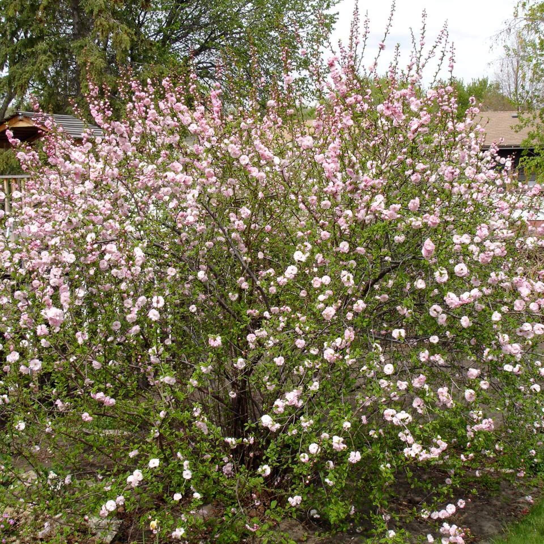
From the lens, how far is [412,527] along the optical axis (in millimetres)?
3645

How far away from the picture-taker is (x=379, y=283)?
11.1ft

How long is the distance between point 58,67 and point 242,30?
25.2 feet

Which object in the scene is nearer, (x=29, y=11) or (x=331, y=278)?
(x=331, y=278)

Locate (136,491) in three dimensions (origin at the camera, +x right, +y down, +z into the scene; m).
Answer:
(-0.83, 1.34, 3.06)

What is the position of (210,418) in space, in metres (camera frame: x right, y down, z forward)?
(-0.46, 1.09, 3.70)

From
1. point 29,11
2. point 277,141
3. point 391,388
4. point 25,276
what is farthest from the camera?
point 29,11

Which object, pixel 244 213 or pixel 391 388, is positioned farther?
pixel 244 213

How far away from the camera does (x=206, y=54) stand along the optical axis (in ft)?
72.0

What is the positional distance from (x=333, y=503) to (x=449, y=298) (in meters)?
1.38

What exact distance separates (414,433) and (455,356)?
0.61 m

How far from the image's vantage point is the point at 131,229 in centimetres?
345

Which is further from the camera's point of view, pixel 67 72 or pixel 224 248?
pixel 67 72

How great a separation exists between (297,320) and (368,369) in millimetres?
580

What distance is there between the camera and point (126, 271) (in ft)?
10.6

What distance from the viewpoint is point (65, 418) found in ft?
10.3

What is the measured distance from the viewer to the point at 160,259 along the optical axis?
377 cm

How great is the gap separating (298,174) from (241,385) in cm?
169

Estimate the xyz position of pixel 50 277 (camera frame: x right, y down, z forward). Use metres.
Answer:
(-1.46, 0.03, 3.27)

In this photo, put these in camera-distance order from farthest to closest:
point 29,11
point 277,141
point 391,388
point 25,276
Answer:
point 29,11
point 277,141
point 25,276
point 391,388

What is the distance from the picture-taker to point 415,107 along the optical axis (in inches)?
140

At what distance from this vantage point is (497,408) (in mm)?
3312

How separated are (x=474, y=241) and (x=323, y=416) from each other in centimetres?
148
